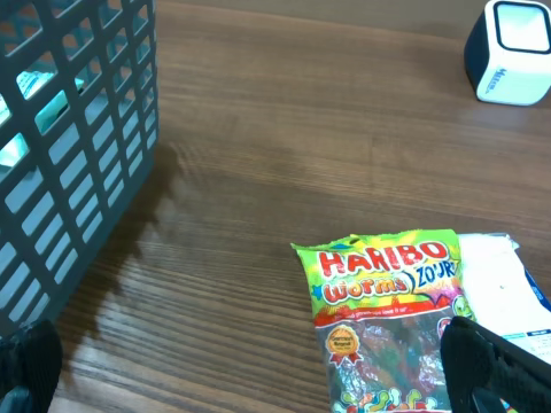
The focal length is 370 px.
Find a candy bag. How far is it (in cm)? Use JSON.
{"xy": [388, 299], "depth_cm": 28.2}
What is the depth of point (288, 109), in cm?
47.7
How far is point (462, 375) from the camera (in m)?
0.085
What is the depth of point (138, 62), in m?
0.275
